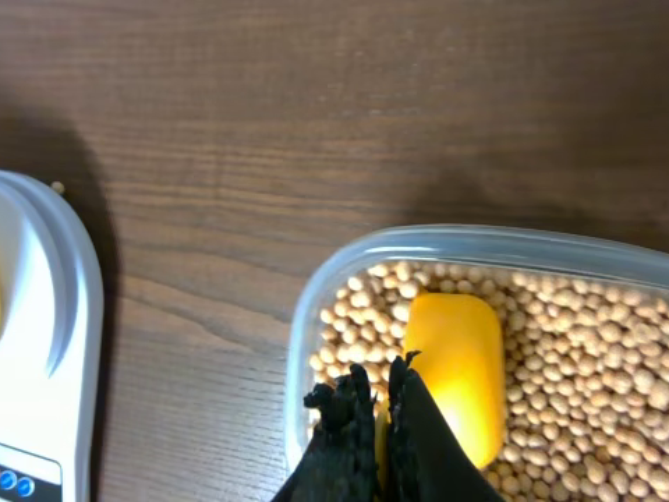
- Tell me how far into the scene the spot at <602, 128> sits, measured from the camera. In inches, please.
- 7.7 in
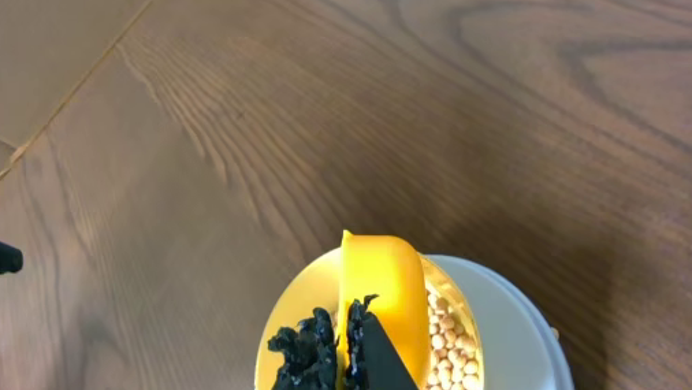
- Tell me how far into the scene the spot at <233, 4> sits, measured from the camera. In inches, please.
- 24.0 in
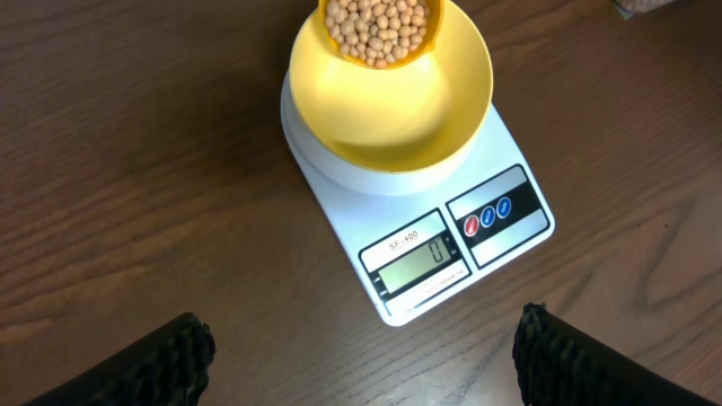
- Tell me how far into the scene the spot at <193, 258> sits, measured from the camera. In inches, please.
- 10.5 in
